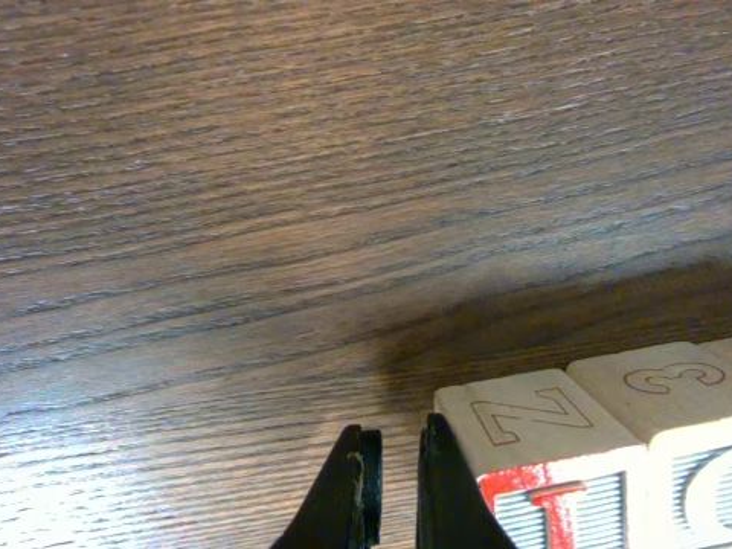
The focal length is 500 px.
Question: Let me check the distance from the spot at pixel (154, 488) to the spot at pixel (529, 357). Use cm.
Answer: Around 9 centimetres

Question: Give me the range from the camera to the spot at pixel (711, 176). Use cm.
Answer: Around 10 centimetres

Question: Say the depth of the spot at pixel (610, 479). Use cm.
Answer: Around 8 centimetres

Question: Need to know if the spot at pixel (435, 510) is further from the camera than the spot at pixel (627, 295). Yes or no?
Answer: No

Question: How far is the spot at pixel (435, 510) located from the spot at pixel (711, 176), in cm?
Answer: Around 9 centimetres

Question: Distance of the spot at pixel (154, 488) from the lens, in cm?
Answer: Around 11 centimetres

Question: How far away does the spot at pixel (107, 110) sit from the point where this was shot, in cm?
Answer: Around 9 centimetres

